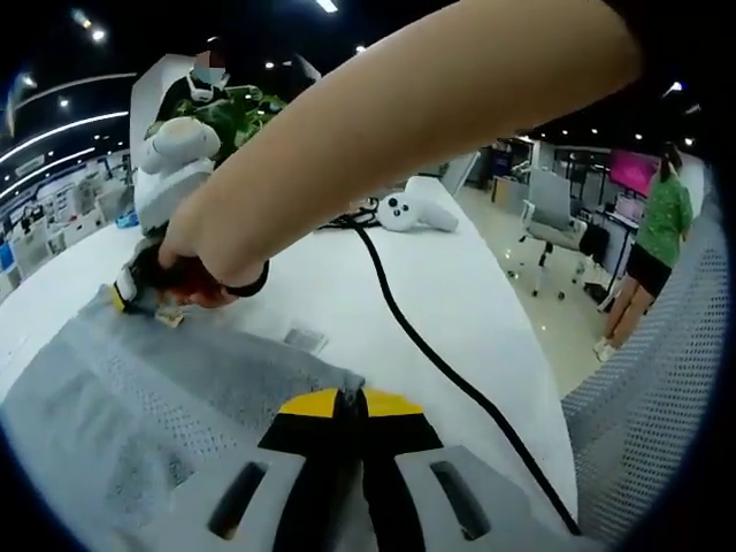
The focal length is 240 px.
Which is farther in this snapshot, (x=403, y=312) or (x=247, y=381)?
(x=403, y=312)

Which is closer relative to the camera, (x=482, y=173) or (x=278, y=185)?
(x=278, y=185)

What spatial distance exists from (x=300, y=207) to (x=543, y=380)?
18.7 centimetres

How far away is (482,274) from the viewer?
0.264m

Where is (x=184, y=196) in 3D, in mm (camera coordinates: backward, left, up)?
(-122, 114, 55)

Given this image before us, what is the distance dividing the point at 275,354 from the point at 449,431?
0.113m

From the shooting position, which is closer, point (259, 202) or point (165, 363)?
point (259, 202)

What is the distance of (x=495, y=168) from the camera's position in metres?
5.078

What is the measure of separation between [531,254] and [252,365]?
318.2 centimetres

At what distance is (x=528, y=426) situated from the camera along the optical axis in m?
0.098

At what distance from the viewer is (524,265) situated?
7.241ft

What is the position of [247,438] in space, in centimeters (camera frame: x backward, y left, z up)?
(-9.2, 5.5, -7.8)

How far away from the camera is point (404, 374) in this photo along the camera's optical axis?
14.1 centimetres

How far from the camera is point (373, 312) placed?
19.6 cm

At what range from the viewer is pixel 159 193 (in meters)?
0.112

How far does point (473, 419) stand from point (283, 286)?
0.191 m

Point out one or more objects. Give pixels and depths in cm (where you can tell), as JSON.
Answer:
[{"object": "white controller", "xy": [414, 211], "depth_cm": 36.5}, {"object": "white desk", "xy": [380, 309], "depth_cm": 19.9}, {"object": "black cable", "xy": [449, 368]}, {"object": "towel", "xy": [173, 391], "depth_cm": 10.7}]

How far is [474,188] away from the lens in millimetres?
5496
